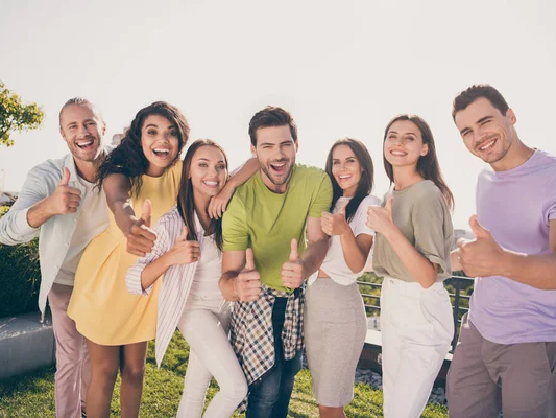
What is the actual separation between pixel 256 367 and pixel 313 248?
0.79m

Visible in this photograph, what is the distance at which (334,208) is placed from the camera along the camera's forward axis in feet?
9.65

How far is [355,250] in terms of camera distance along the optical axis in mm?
2563

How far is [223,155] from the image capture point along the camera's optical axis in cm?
295

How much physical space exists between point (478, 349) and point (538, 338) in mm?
347

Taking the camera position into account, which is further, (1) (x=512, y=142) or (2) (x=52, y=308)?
(2) (x=52, y=308)

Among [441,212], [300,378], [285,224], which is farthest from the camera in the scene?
[300,378]

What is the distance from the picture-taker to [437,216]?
2.31 metres

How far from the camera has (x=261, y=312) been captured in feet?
8.72

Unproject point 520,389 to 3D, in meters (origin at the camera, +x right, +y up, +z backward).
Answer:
(1.22, -0.90, -2.14)

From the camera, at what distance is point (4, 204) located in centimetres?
814

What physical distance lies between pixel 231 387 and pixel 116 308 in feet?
3.03

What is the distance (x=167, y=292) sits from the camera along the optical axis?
267 centimetres

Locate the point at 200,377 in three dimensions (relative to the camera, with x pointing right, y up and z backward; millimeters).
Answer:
(-482, -1055, -2729)

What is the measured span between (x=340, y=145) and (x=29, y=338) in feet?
12.3

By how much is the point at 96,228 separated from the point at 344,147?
1886 mm

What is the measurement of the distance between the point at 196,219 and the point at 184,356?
309 cm

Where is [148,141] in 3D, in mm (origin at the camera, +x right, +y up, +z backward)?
(-855, 446, -2895)

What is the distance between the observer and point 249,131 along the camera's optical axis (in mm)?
2880

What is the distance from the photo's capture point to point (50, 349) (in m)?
4.62

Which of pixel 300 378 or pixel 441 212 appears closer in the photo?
pixel 441 212

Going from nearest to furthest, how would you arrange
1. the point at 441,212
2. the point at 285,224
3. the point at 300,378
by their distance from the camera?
the point at 441,212 → the point at 285,224 → the point at 300,378
